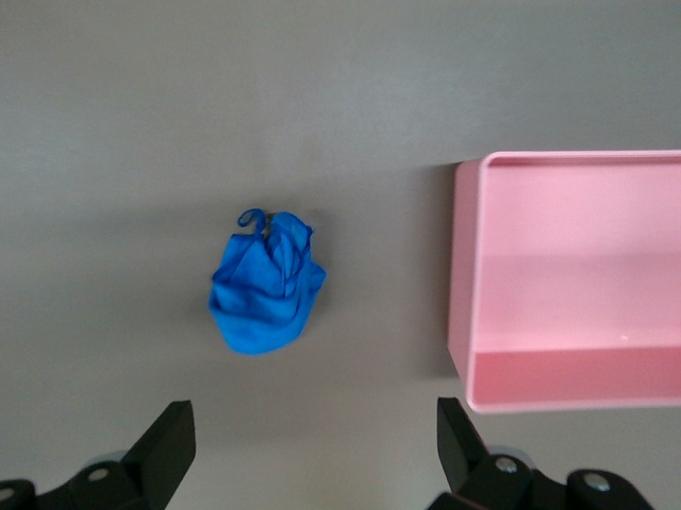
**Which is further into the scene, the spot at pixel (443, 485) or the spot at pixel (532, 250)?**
The spot at pixel (443, 485).

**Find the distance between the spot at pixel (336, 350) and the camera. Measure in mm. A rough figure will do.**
Approximately 467 millimetres.

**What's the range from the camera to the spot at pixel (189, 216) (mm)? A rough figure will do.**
Approximately 426 millimetres.

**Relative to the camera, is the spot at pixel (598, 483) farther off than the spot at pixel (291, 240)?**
Nope.

